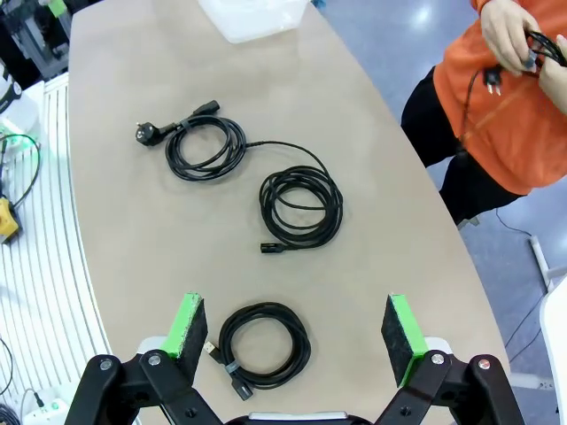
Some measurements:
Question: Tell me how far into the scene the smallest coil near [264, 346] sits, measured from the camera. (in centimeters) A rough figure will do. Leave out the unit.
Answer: 43

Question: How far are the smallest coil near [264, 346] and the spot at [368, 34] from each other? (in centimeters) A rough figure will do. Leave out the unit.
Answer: 216

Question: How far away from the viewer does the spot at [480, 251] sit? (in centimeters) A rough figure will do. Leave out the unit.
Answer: 147

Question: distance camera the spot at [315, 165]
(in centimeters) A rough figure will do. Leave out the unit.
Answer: 53

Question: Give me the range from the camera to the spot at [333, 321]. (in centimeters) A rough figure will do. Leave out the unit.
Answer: 45

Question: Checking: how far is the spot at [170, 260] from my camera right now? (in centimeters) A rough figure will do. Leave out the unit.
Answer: 46

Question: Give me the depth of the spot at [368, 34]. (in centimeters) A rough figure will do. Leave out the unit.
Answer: 191

